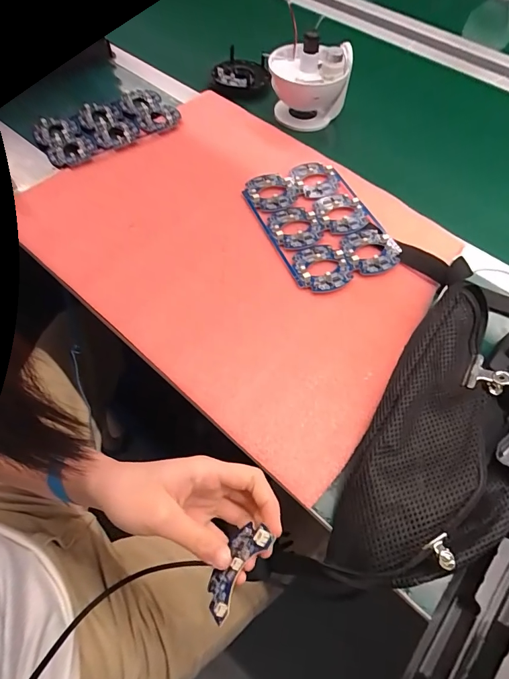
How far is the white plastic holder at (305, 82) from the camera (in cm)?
58.9
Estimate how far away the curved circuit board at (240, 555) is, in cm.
25.9
